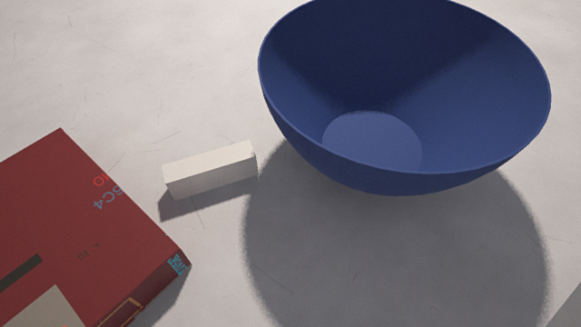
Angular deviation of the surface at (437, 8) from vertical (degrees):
6°
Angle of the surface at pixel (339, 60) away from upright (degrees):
31°
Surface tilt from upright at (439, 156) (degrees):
40°
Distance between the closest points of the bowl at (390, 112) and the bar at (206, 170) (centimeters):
3.1cm
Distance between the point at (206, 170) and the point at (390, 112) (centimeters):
16.9cm
